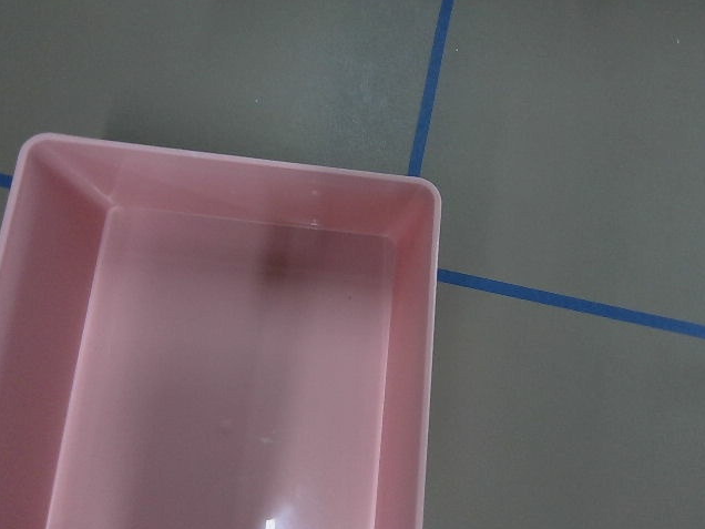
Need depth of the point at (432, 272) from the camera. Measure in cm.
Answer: 29.8
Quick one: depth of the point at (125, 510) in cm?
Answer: 35.1
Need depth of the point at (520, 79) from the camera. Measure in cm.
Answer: 44.1
